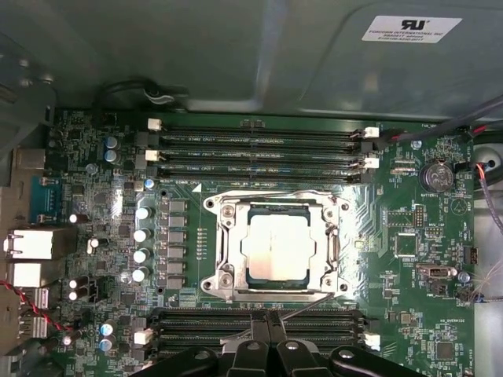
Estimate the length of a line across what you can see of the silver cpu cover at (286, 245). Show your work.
True size ≈ 8.2 cm
Endpoints: (216, 245), (337, 245)
Size in the image = 337 - 216 = 121 px
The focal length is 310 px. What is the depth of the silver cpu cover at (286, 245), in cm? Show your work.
Distance from the camera = focal length × true size / size in the image = 310 × 8.2 / 121 = 21.0 cm
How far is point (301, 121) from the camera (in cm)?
21.8
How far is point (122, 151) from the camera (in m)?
0.21
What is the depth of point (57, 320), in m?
0.20
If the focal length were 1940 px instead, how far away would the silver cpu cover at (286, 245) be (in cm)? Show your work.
Distance from the camera = focal length × true size / size in the image = 1940 × 8.2 / 121 = 131.5 cm
